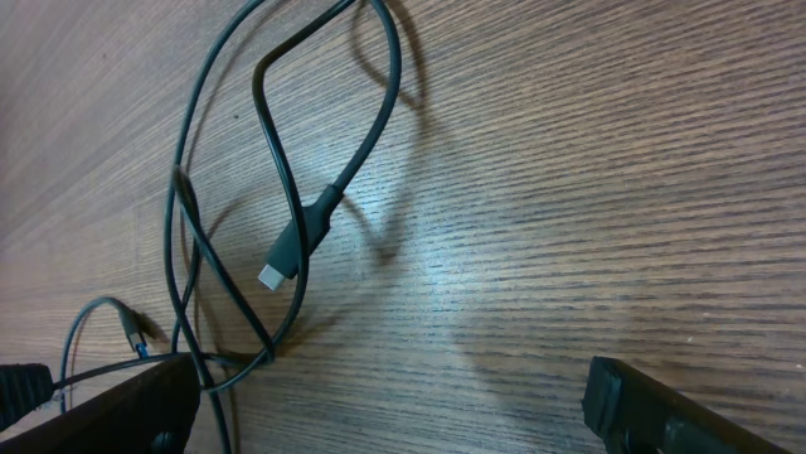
Input: Relative to my fingertips, how far to the side is the plug seen at (281, 269)?
Output: 4 centimetres to the left
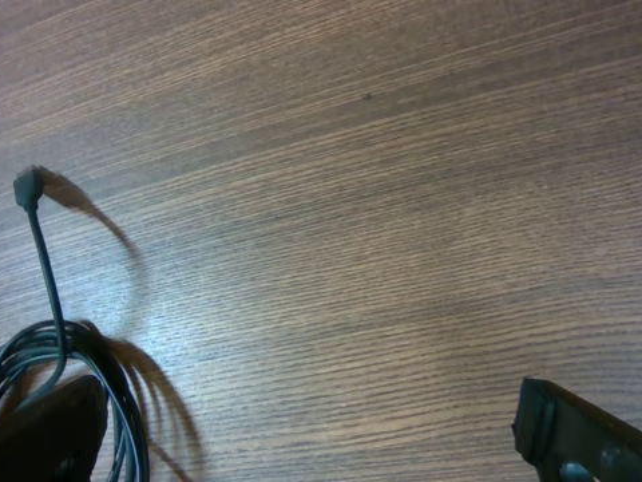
Input: Relative to my fingertips, how far to the side is the small plug seen at (30, 182)?
Output: 17 centimetres to the left
